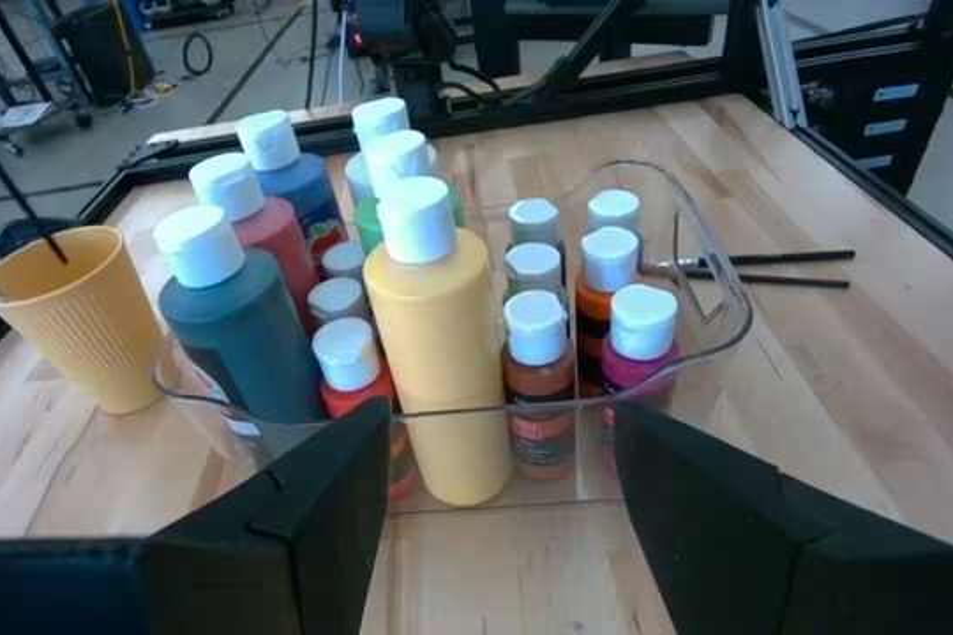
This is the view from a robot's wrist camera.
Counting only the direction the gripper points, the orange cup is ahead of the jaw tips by 0.21 meters.
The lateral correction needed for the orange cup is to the left.
